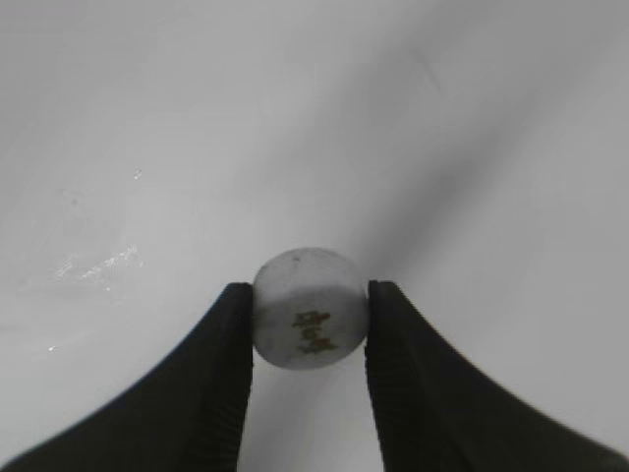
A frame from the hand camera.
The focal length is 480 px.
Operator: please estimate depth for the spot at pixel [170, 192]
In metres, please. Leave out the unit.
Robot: 0.303
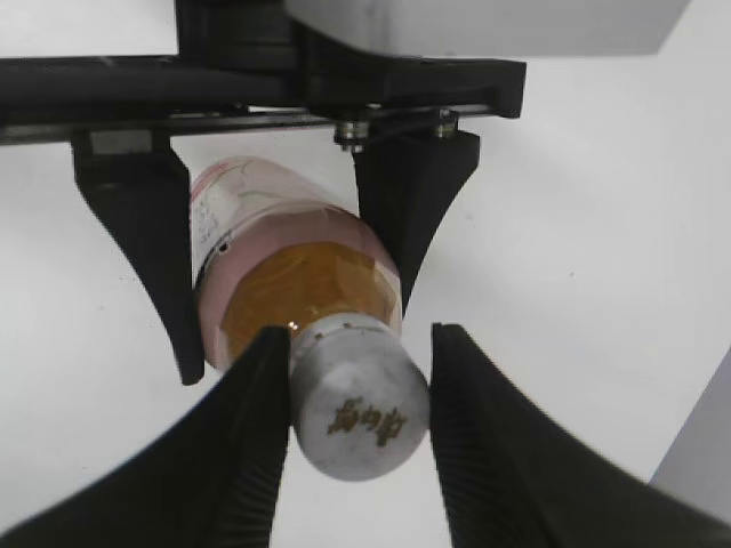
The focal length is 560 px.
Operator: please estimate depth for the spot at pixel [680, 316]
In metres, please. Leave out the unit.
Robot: 0.433
